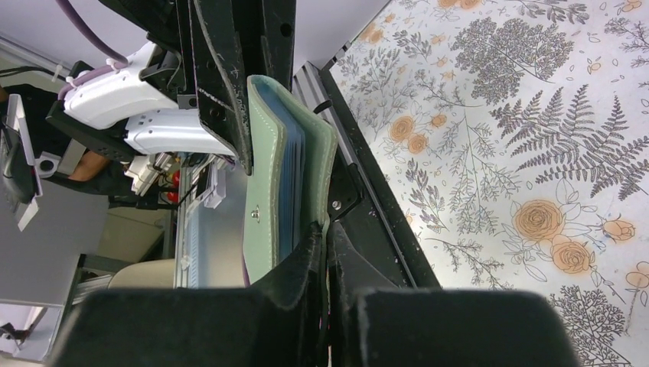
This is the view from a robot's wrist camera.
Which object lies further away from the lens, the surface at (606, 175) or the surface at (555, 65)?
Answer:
surface at (555, 65)
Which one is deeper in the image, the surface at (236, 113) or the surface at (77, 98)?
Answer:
surface at (77, 98)
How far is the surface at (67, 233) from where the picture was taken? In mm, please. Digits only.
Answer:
1915
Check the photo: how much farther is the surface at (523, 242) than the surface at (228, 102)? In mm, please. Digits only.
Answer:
108
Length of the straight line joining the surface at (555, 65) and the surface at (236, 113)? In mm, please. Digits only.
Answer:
343
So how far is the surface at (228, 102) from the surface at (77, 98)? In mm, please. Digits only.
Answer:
325
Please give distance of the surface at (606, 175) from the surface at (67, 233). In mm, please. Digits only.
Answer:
2419
